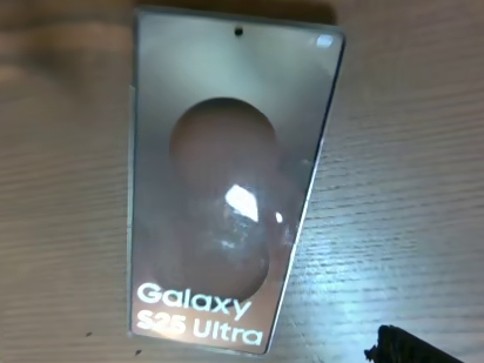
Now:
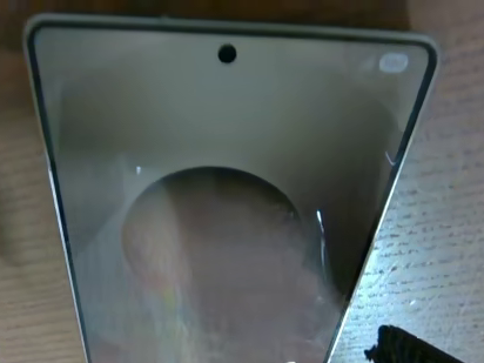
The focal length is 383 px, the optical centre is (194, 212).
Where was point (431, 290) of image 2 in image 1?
[366, 208]
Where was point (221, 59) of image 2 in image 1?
[235, 34]
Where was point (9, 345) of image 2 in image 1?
[73, 239]
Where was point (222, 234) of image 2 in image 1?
[229, 145]
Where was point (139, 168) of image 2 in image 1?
[184, 97]
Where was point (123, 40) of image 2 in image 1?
[186, 22]
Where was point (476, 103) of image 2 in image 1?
[379, 74]
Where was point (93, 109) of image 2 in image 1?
[164, 59]
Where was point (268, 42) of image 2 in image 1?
[260, 27]
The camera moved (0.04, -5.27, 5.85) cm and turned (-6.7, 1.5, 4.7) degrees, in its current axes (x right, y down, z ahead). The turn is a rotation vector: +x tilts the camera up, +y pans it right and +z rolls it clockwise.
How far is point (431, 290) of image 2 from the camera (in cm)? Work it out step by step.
Same point in image 1: (366, 208)
Lens distortion: small
Corrected for the turn = (366, 208) rotated by (6.7, -1.5, -4.7) degrees = (353, 150)
Disparity in y = 150 − 290 = -140 px
Pixels from centre = 150 − 212 = -62 px
Depth = (focal length × move down − pixels from centre × move ahead) / disparity = (383 × (-5.27) − (-62) × 5.85) / (-140) = (-2018.41 − (-362.7)) / (-140) = -1655.71 / (-140) = 11.8 cm
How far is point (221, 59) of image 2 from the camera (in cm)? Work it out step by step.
Same point in image 1: (235, 34)
Lens distortion: small
Corrected for the turn = (235, 34) rotated by (6.7, -1.5, -4.7) degrees = (210, -26)
Disparity in y = -26 − 59 = -85 px
Pixels from centre = -26 − 212 = -238 px
Depth = (focal length × move down − pixels from centre × move ahead) / disparity = (383 × (-5.27) − (-238) × 5.85) / (-85) = (-2018.41 − (-1392.3)) / (-85) = -626.11 / (-85) = 7.4 cm
